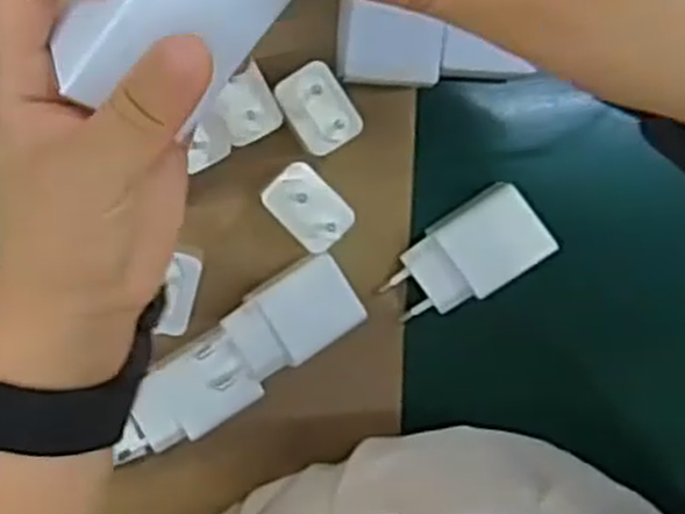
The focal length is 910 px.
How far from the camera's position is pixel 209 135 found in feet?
1.319

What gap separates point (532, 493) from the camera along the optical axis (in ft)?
1.269

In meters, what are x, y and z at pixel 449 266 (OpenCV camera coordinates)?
(0.045, 0.003, 0.466)

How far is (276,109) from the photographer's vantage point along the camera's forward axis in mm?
422

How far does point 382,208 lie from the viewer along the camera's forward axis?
48.0 cm

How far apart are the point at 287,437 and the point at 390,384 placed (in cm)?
5.9

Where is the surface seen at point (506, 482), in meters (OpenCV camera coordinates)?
(0.058, 0.087, 0.393)

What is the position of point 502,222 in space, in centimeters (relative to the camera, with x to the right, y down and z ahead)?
(6.9, -1.8, 46.2)

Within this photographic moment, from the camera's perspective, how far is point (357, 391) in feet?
1.617

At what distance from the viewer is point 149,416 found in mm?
442

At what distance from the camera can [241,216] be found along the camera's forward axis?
1.538 feet

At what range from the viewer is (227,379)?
1.462 ft

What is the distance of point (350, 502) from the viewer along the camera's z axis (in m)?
0.382
